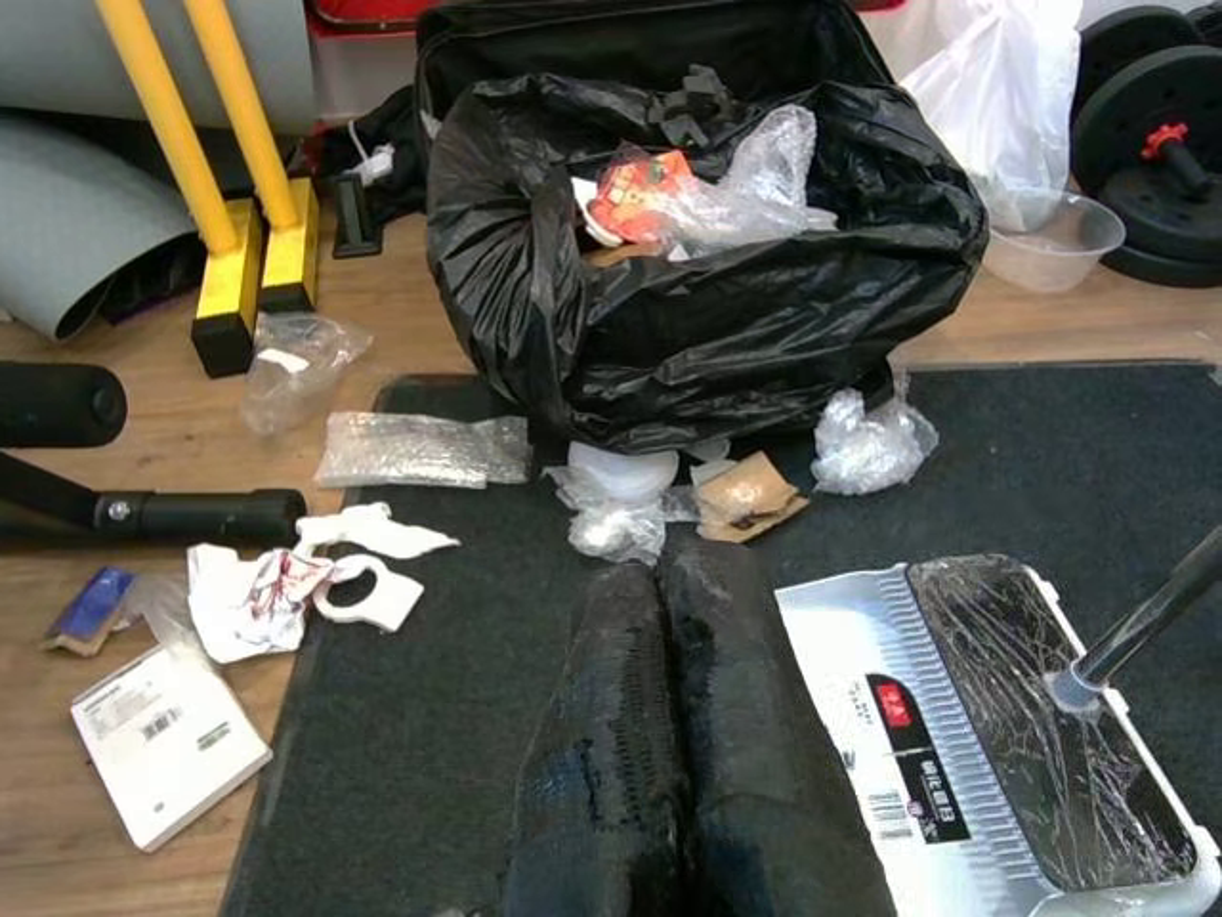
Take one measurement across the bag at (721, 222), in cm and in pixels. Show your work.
Real size ≈ 49.6 cm
Edge pixels: (428, 231), (982, 215)
Size in pixels = √((982 - 428)² + (231 - 215)²) = 554 px
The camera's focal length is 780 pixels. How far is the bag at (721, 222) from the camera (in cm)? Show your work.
Depth = focal length · real size / size in pixels = 780 · 49.6 / 554 = 69.8 cm
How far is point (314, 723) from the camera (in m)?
0.598
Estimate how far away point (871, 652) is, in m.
0.635
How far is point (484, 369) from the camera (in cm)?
65.2
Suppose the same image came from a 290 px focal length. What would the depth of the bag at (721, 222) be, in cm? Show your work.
Depth = focal length · real size / size in pixels = 290 · 49.6 / 554 = 26.0 cm
